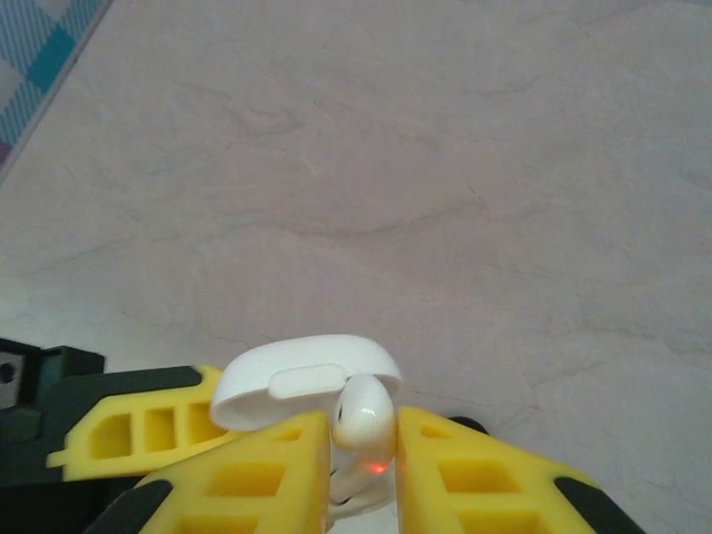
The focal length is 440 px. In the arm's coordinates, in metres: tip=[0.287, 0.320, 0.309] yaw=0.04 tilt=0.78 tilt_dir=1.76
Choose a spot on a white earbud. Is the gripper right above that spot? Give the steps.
White earbud: pixel (364, 412)
Going straight down, the gripper lands at: (357, 433)
Error right in the image ≈ 0.003 m
Error up in the image ≈ 0.005 m
Image right, in the arm's axes = (cos(yaw), sin(yaw)) = (cos(0.04), sin(0.04)) = (0.999, 0.040)
Image up, in the arm's axes = (-sin(yaw), cos(yaw)) = (-0.040, 0.999)
Move = error right × image right + error up × image up = 0.003 × (0.999, 0.040) + 0.005 × (-0.040, 0.999) = (0.003, 0.005) m
Target = tip + move = (0.287, 0.320) + (0.003, 0.005) = (0.290, 0.325) m
Length of the move = √(0.003² + 0.005²) = 0.006 m
Lined up (within 0.02 m)? 0.006 < 0.02, so yes
